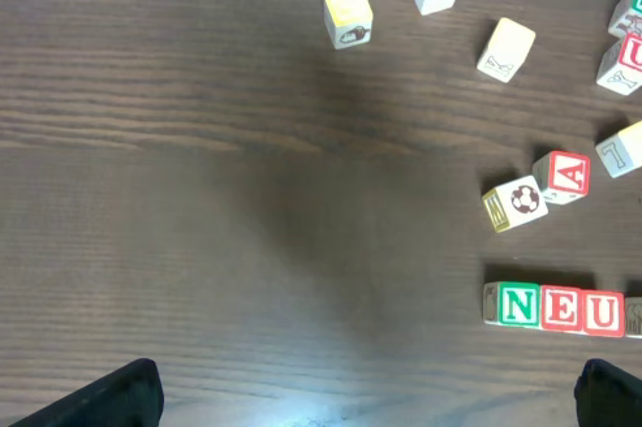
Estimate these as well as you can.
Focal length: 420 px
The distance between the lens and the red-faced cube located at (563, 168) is 0.306m.
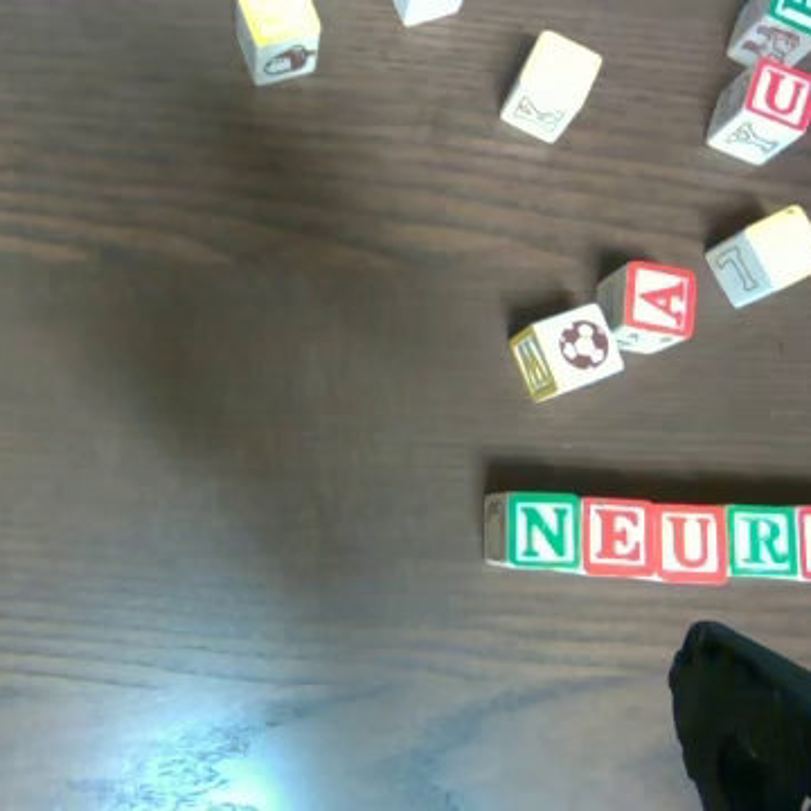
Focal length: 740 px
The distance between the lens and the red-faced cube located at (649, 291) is 0.305m.
